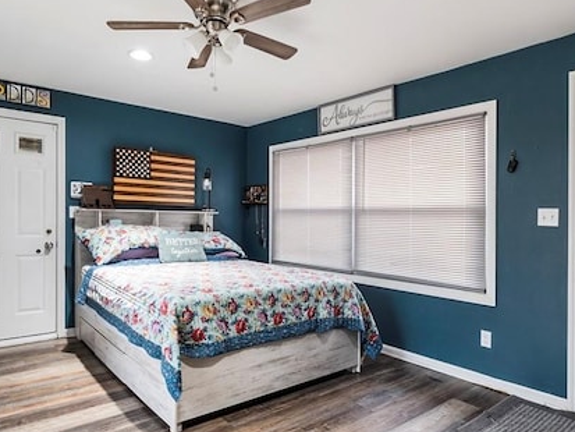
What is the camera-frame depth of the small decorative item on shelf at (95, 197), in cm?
420.7
